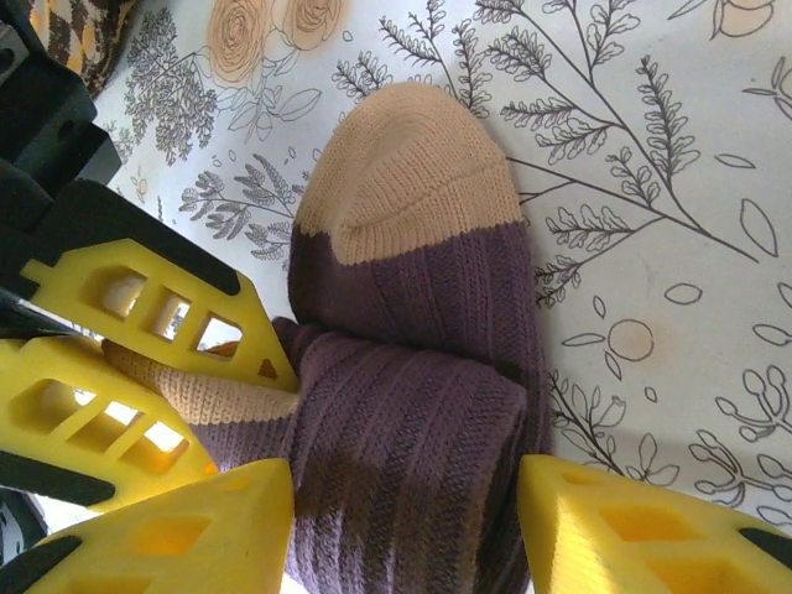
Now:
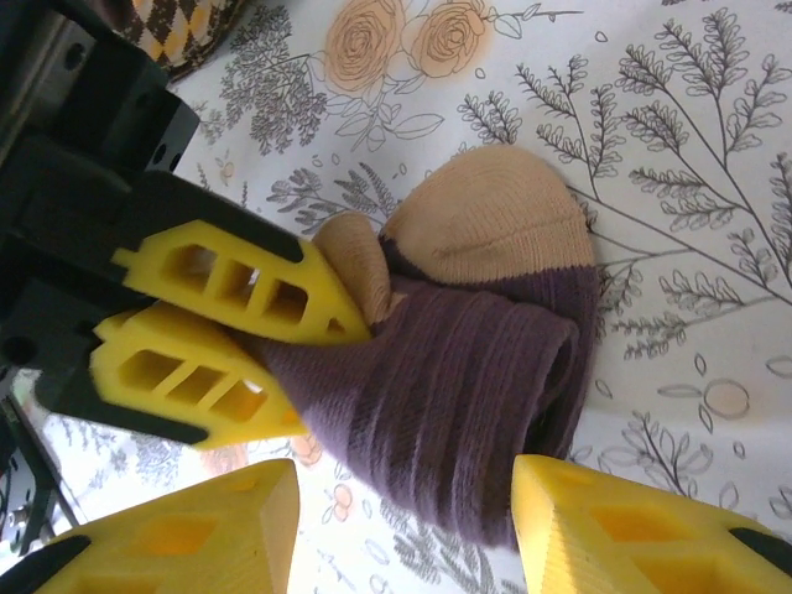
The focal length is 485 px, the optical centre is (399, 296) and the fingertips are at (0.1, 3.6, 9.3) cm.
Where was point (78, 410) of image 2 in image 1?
out of view
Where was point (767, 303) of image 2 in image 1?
[656, 226]
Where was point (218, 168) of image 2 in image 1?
[134, 187]
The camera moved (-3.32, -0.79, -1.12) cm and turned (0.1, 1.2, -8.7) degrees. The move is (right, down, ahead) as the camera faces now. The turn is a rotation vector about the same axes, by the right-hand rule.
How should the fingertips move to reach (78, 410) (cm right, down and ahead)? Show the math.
Match in image 1: out of view, so can't triangulate
Depth ≈ 10.8 cm
Right of the camera ≈ -7.3 cm
Down from the camera ≈ 2.6 cm
Offset = (right, down, depth) - fingertips = (-7.3, 2.6, 10.8) - (0.1, 3.6, 9.3) = (-7.4, -1.0, 1.5) cm
Between the fingers? no
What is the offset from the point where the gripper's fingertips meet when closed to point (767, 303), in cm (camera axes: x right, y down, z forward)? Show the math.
Match in image 1: (656, 226)
Lens distortion: small
With the camera's turn undone = (656, 226) rotated by (-0.1, -1.2, 8.7) degrees = (651, 266)
Parallax in x = 651 - 767 = -116 px
Pixels from centre = 651 - 399 = 252 px
Depth = (focal length × move right - pixels from centre × move ahead) / parallax = (485 × (-3.32) - 252 × (-1.12)) / (-116) = (-1610.2 - (-282.24)) / (-116) = -1327.96 / (-116) = 11.4 cm
Right of the camera ≈ 8.8 cm
Down from the camera ≈ 0.2 cm
Offset = (right, down, depth) - fingertips = (8.8, 0.2, 11.4) - (0.1, 3.6, 9.3) = (8.7, -3.4, 2.1) cm
Between the fingers? no
